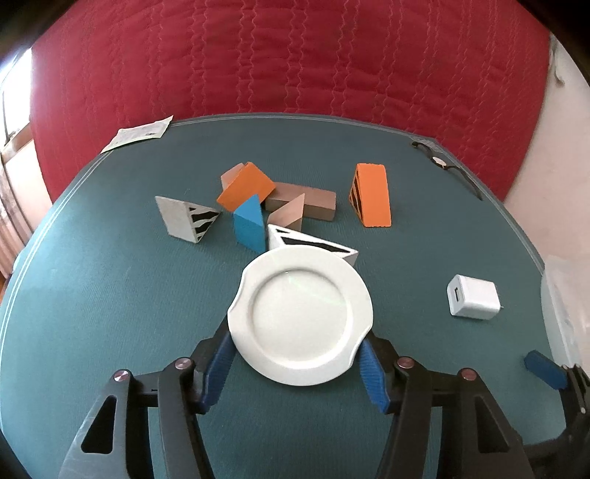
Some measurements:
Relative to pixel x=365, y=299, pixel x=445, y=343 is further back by 3.1 centimetres.
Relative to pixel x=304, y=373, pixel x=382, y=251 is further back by 8.7 centimetres.
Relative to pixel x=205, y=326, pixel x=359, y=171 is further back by 6.2 centimetres.
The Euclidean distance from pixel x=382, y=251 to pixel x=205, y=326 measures 14.5 centimetres.
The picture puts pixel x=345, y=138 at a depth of 33.8 centimetres.
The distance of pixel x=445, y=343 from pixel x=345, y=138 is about 33.5 centimetres.
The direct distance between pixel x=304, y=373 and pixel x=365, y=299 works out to 4.3 centimetres.
